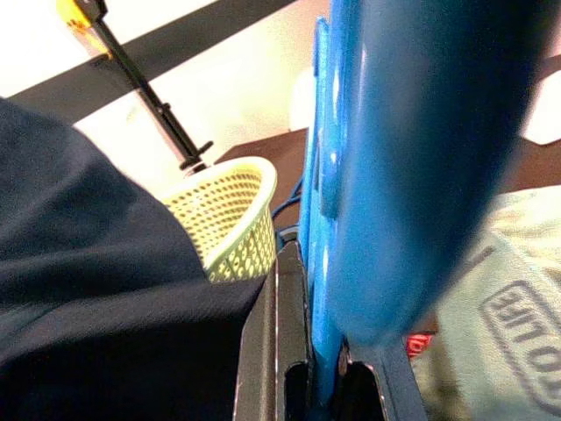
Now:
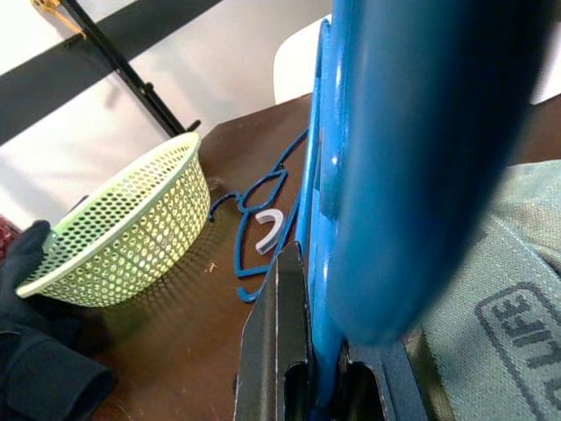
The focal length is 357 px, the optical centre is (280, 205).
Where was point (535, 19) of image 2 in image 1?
on the gripper
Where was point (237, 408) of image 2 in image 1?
on the gripper
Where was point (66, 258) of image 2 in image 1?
hidden
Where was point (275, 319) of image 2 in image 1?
on the gripper
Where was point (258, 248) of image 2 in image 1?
hidden
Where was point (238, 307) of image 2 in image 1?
hidden
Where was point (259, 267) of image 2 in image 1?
hidden
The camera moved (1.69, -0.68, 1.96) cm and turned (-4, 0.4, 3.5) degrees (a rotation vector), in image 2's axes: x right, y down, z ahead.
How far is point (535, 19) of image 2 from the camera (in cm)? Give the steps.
Same point in image 1: it moves with the camera, so can't triangulate
Estimated depth: about 3.6 cm
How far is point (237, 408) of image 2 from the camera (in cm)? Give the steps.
Same point in image 1: it moves with the camera, so can't triangulate
Estimated depth: about 6.2 cm
